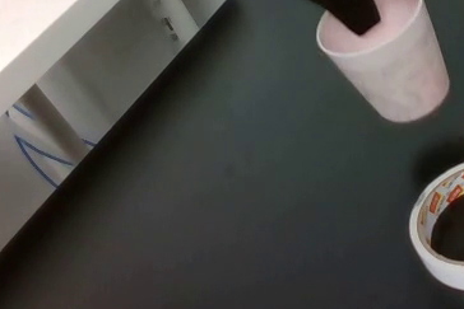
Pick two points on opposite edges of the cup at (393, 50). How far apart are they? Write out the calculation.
True size: about 6.6 cm
Endpoints: (351, 82), (431, 23)
Apparent size = sqrt((431 - 351)^2 + (82 - 23)^2) = 99 px
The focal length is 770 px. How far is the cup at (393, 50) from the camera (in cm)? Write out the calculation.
Depth = focal length * true size / apparent size = 770 * 6.6 / 99 = 51.3 cm
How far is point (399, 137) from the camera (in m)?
0.560
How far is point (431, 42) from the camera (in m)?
0.515
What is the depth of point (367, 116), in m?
0.595
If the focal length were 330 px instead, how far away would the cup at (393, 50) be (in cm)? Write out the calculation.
Depth = focal length * true size / apparent size = 330 * 6.6 / 99 = 22.0 cm
